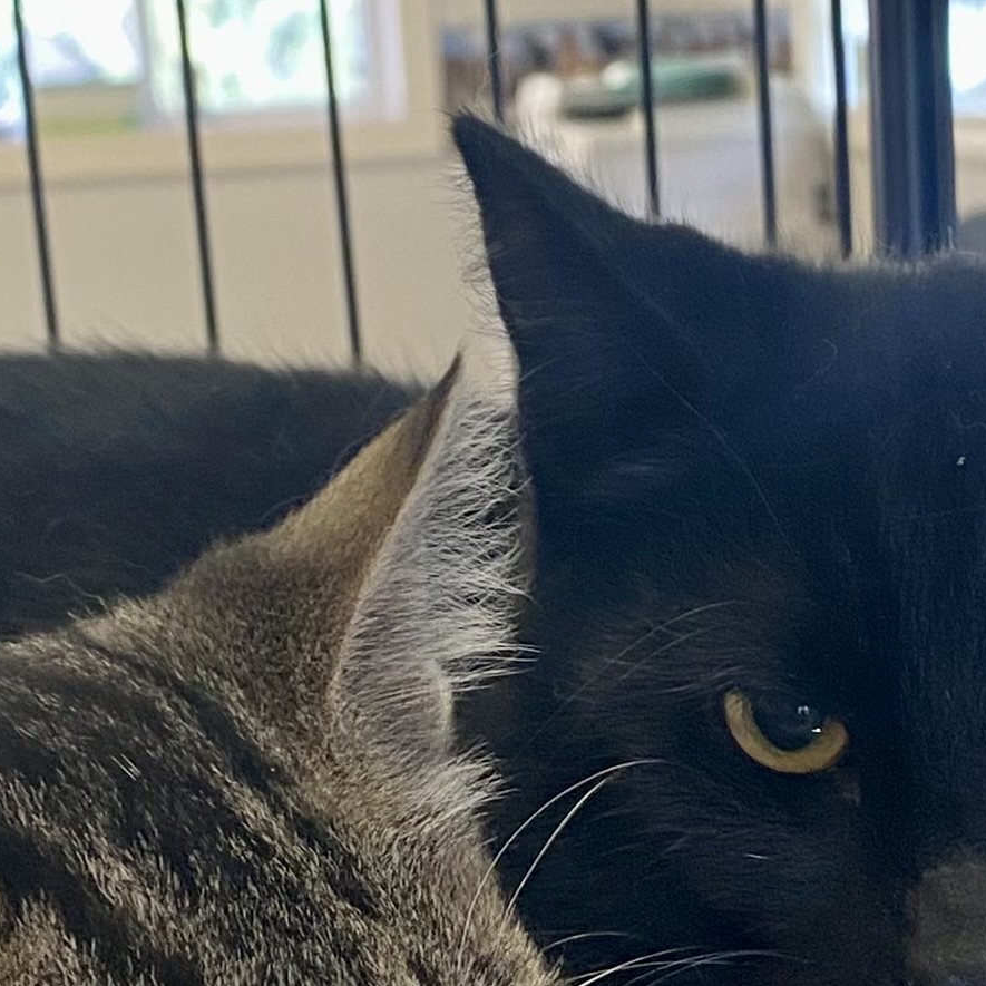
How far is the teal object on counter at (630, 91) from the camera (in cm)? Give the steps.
Opposite edges: (559, 100), (749, 70)
Physical size ≈ 9.9 cm
Size in pixels = sqrt((749 - 559)^2 + (100 - 70)^2) = 192 px
Focal length ≈ 2450 px
Distance = focal length * physical size / size in pixels = 2450 * 9.9 / 192 = 126.3 cm
